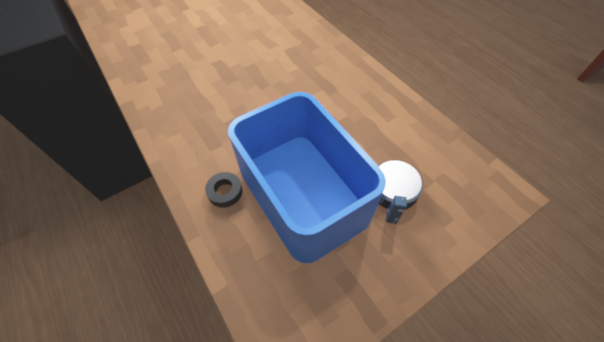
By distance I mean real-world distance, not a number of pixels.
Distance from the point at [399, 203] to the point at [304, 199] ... 16 centimetres
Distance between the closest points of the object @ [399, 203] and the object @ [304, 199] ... 2 centimetres
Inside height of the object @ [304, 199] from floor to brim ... 11 centimetres
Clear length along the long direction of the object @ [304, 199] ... 21 centimetres
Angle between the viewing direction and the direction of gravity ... 33 deg
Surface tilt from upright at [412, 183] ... 90 deg
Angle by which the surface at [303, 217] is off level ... 0 deg
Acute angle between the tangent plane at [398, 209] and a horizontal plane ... 89 deg
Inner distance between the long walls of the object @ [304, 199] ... 14 centimetres
